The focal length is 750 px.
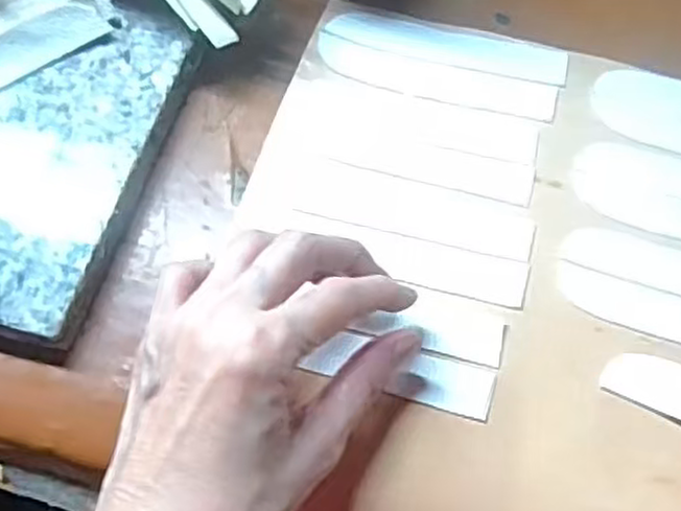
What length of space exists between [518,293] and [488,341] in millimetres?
27

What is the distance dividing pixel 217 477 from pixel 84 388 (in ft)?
0.346

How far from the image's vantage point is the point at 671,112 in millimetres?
362

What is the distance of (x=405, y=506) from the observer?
0.986 ft

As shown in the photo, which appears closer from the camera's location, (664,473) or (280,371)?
(280,371)

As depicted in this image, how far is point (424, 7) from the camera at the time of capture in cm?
39.9

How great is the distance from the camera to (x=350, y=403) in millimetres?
277

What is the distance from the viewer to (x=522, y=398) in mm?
313

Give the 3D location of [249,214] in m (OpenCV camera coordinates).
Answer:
(-0.041, -0.019, 0.350)

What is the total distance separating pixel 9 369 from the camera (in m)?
0.324

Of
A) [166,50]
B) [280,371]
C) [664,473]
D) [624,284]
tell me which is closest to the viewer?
[280,371]

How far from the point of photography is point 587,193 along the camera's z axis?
13.68 inches

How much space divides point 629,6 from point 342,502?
0.290 metres

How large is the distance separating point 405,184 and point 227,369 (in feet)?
0.490

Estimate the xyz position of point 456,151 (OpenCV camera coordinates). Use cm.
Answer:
(5.7, -5.1, 36.4)

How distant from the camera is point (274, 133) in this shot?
1.190 feet

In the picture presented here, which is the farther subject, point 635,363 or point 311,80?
point 311,80

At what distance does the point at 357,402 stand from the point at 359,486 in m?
0.043

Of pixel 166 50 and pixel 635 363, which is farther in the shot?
pixel 166 50

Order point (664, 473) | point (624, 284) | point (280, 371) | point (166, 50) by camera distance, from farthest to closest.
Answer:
1. point (166, 50)
2. point (624, 284)
3. point (664, 473)
4. point (280, 371)

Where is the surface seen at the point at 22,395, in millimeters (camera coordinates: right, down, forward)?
(-128, 56, 321)

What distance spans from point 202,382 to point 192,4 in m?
0.186

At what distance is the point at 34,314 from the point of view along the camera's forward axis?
318 millimetres
